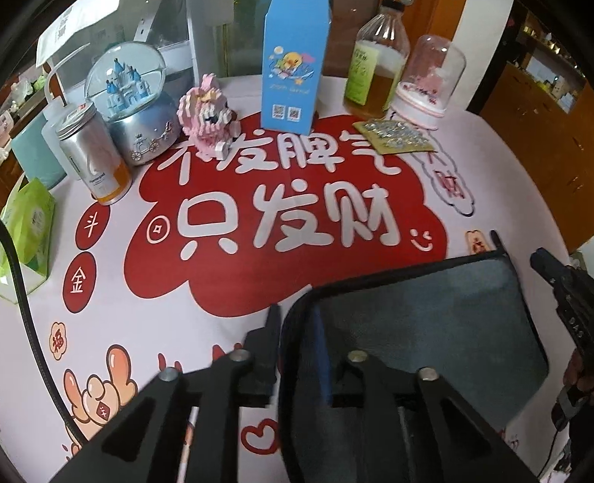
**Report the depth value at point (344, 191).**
I'd estimate 23.2 centimeters.

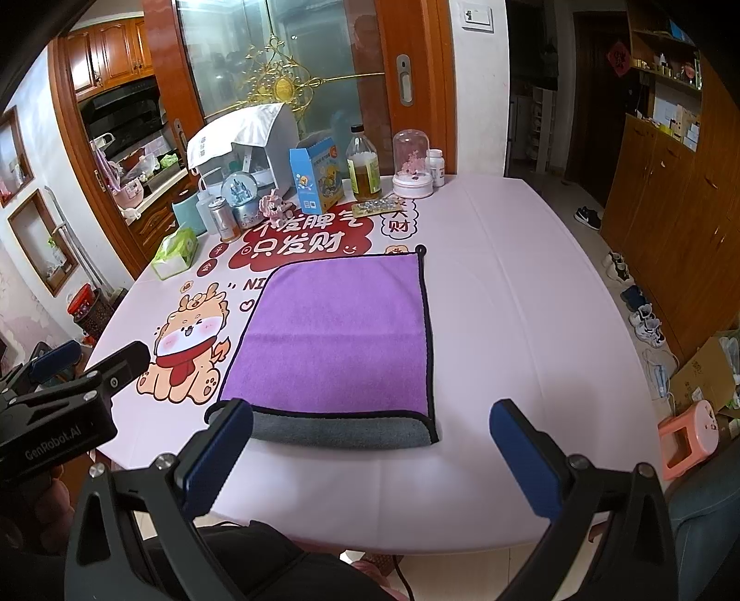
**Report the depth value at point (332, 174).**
I'd estimate 64.5 centimeters.

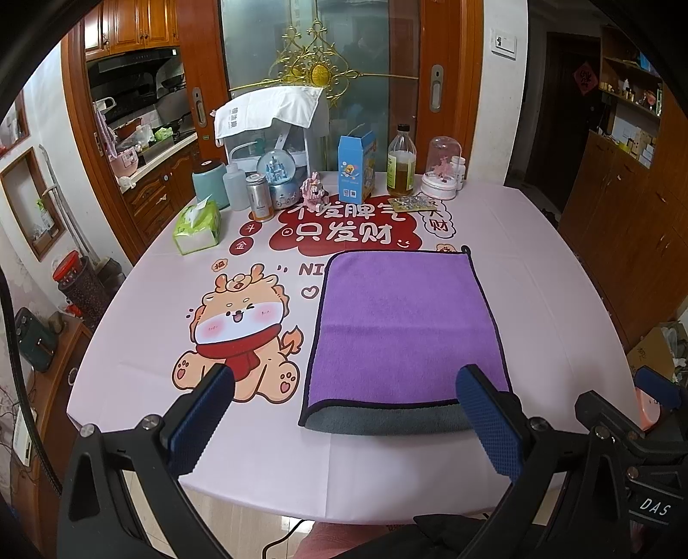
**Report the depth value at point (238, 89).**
I'd estimate 62.6 centimeters.

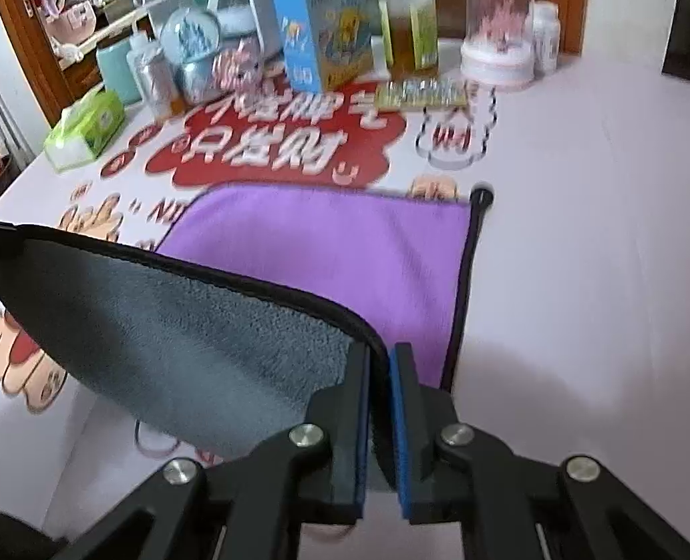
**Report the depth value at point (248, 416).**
I'd estimate 16.2 centimeters.

